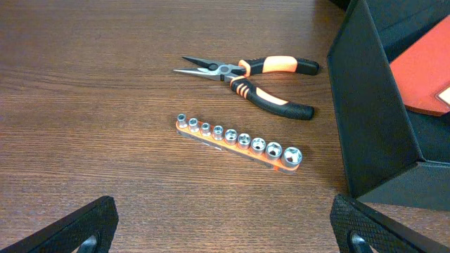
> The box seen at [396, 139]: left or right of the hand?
My answer: right.
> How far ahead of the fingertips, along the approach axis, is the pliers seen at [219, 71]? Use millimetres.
Still 191 millimetres.
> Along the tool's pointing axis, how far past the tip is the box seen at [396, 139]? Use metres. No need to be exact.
That'd be 0.05 metres.
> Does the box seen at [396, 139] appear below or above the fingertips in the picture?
The box seen at [396, 139] appears above the fingertips in the picture.
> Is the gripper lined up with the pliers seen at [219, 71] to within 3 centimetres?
yes
